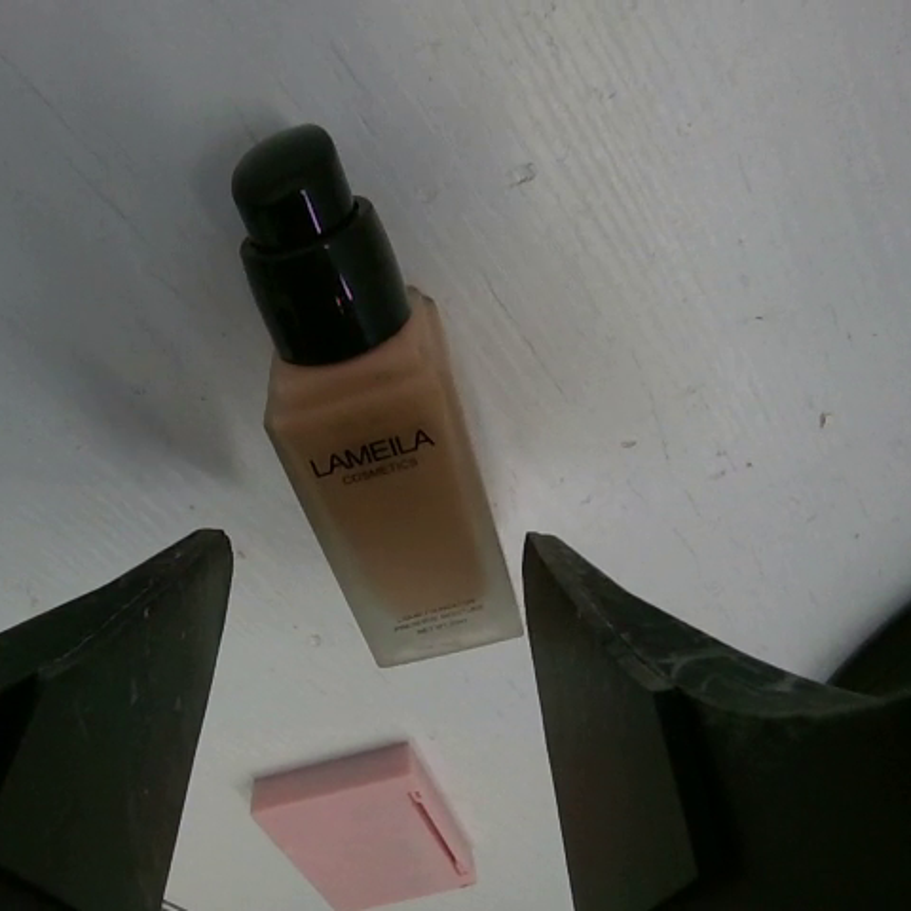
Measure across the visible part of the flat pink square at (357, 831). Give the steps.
Real size ≈ 5.6 cm
Opposite edges: (283, 850), (451, 808)
Size in pixels = √((451 - 283)² + (850 - 808)²) = 173 px
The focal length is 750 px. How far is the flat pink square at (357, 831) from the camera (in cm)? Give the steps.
Depth = focal length × real size / size in pixels = 750 × 5.6 / 173 = 24.3 cm
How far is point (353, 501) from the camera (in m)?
0.128
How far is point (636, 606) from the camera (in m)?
0.101
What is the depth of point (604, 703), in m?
0.086
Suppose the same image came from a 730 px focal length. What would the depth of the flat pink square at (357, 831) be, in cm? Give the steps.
Depth = focal length × real size / size in pixels = 730 × 5.6 / 173 = 23.6 cm
